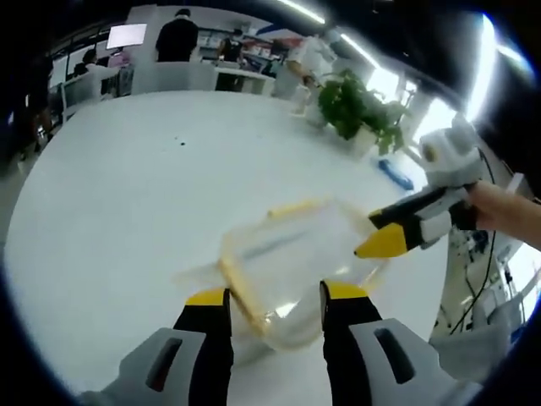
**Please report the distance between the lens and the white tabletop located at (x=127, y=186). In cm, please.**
21.0

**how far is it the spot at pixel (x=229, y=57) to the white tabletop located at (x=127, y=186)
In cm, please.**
407.7

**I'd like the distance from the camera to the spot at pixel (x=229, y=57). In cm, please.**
279.6

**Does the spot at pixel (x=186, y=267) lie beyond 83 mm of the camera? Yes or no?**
Yes

